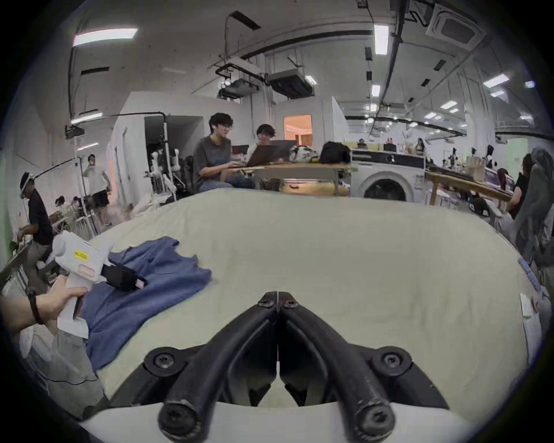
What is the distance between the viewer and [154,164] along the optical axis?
7.664ft

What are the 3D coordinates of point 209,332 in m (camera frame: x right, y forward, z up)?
(-0.101, 0.198, -0.166)

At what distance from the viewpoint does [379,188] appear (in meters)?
1.076

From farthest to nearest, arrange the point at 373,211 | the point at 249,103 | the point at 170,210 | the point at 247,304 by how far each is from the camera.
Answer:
the point at 249,103
the point at 170,210
the point at 373,211
the point at 247,304

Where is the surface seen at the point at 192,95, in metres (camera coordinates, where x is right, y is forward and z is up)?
(-2.525, 3.498, 3.754)

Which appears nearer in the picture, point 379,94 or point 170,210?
point 170,210

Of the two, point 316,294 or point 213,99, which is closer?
point 316,294

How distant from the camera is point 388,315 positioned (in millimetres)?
198

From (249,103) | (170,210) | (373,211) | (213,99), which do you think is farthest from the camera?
(249,103)

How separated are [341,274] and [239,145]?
5801mm

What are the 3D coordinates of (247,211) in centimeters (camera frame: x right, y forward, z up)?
(-13.0, 72.3, 4.4)

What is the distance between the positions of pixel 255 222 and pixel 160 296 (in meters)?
0.407

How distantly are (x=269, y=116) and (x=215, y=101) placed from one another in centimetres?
216.7

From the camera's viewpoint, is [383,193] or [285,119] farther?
[285,119]

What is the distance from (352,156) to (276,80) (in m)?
4.752

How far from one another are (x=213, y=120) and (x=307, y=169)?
43.20 inches

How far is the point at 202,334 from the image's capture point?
19.2 cm

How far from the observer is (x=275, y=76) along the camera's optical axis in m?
3.770

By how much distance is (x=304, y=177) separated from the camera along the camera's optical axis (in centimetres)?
125.0

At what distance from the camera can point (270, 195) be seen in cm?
102.6

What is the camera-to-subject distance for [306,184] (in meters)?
1.971

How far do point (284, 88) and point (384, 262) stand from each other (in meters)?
5.910

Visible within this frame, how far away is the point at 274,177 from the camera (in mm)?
1416
